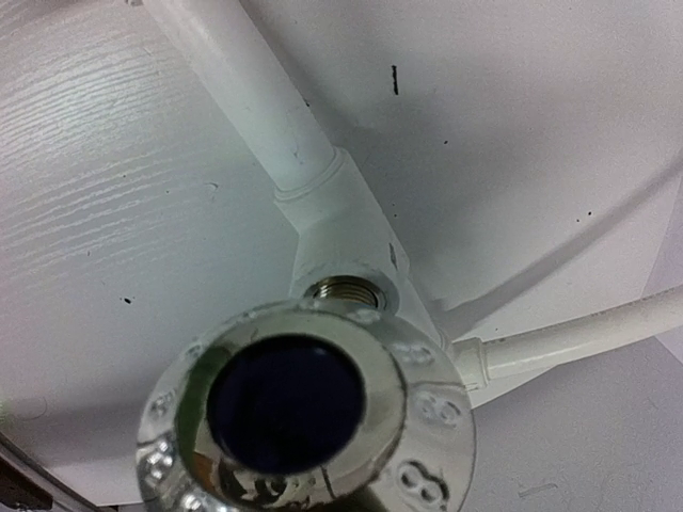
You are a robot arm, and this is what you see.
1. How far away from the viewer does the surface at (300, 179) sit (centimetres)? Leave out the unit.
14.2
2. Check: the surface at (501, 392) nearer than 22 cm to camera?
No
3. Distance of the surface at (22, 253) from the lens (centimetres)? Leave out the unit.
13.6
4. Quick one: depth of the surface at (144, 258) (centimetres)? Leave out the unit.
16.0
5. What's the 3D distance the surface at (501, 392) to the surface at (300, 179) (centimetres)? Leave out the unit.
32.6
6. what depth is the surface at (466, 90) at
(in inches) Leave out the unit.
6.4
